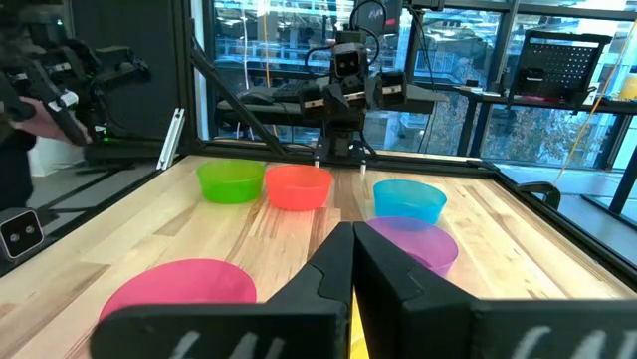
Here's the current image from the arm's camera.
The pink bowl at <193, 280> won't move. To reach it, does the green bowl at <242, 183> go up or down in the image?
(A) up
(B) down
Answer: (B) down
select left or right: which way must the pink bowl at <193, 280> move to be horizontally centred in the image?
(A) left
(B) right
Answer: (B) right
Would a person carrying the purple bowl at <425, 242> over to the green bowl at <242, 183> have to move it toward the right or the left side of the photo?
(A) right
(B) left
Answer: (B) left
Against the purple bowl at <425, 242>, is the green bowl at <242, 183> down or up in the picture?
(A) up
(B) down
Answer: (A) up
